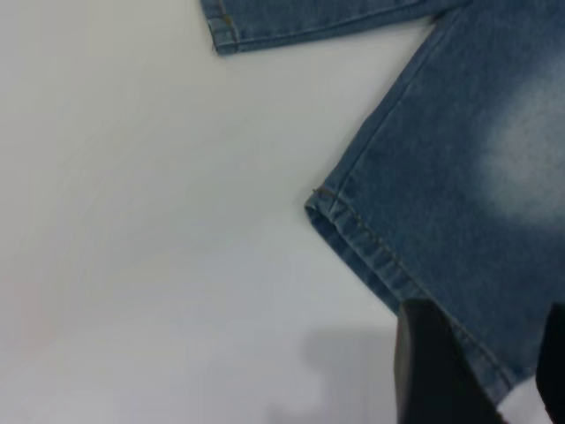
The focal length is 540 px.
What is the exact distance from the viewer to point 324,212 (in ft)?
1.250

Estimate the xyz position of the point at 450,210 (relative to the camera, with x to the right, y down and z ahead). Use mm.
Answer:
(112, -6, 376)

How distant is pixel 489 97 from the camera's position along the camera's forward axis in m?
0.381

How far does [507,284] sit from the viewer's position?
0.361m

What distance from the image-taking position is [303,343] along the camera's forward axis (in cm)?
38.1

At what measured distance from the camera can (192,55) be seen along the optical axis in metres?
0.444

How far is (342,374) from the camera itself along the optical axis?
0.373m

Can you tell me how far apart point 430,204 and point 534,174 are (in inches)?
2.76

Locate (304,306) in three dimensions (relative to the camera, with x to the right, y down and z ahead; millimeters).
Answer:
(11, 63, 386)

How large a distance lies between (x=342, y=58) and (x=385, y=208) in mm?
125

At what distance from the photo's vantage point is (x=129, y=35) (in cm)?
45.7

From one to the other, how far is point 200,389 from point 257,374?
0.042 metres

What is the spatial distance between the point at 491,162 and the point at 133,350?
28.8 centimetres

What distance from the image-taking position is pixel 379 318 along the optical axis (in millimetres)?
374

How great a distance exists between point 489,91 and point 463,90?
0.058ft

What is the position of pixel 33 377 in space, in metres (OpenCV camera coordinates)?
(-0.191, 0.119, 0.409)

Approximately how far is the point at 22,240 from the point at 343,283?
256 millimetres

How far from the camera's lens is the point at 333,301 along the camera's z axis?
38.3 centimetres
